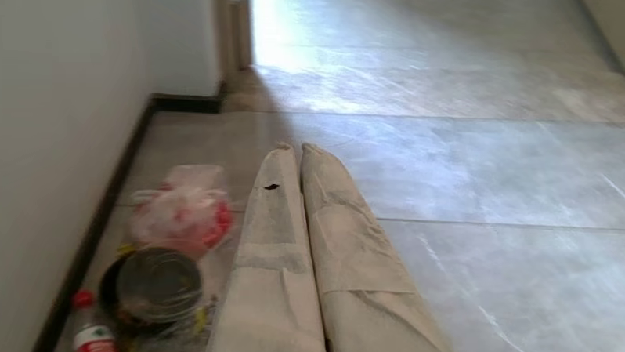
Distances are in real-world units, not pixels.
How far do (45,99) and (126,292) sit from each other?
12.91 inches

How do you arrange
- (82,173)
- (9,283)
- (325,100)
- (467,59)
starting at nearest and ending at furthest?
(9,283) < (82,173) < (325,100) < (467,59)

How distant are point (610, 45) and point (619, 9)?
0.102m

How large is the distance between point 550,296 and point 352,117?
2.024ft

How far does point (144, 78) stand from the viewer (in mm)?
1227

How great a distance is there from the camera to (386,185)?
44.56 inches

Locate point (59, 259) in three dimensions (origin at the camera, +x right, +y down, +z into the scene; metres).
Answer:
(-0.429, 0.141, 0.819)

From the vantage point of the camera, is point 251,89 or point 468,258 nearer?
point 468,258

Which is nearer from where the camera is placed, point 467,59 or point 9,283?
point 9,283

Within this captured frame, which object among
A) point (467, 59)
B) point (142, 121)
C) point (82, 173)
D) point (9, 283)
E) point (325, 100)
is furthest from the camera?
point (467, 59)

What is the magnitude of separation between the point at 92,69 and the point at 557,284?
3.046 ft

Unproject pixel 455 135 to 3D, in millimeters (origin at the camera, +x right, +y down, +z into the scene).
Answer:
(339, -97, 1282)

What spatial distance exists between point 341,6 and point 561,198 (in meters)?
1.063

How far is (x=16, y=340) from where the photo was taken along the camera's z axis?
69.3cm

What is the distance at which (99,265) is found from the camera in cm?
92.4

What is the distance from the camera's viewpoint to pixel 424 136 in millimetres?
1272

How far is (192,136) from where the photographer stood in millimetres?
1238

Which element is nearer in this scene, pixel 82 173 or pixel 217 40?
pixel 82 173

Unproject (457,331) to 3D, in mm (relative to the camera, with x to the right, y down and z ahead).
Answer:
(235, 257, 870)

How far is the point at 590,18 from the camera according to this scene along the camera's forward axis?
1813mm

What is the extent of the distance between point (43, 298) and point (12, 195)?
195mm

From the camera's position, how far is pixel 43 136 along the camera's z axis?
2.459ft

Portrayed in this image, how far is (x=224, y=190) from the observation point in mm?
1000
